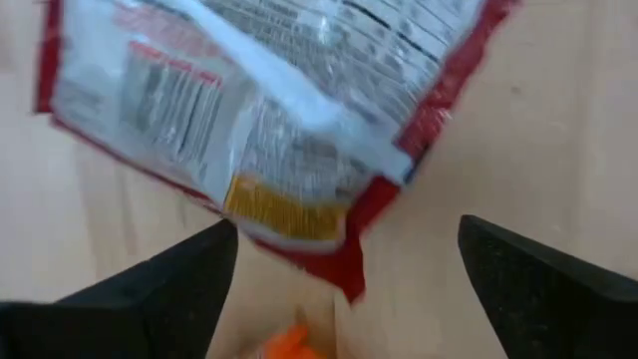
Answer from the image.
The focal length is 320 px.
(1) Distance of the point at (495, 293) from the lens?
Solution: The point at (495, 293) sits about 88 millimeters away.
(2) Which has the lower depth value, the point at (460, 238) or the point at (16, 125)?
Solution: The point at (460, 238), I think.
(3) Depth order question: does the point at (577, 78) come after the point at (164, 251) going away from the camera? True or false?
Solution: True
(4) Could you estimate how far the point at (492, 131) is from the camera?
Solution: The camera is 122 millimeters from the point at (492, 131).
(5) The point at (164, 251) to the point at (495, 293), how far?
Solution: Straight line: 88 millimeters.
(6) Please determine how far apart the point at (577, 78) and the point at (492, 131) are.
Solution: I'd say 33 millimeters.
(7) What's the range from the camera to the point at (34, 284)?
Solution: The camera is 171 millimeters from the point at (34, 284).
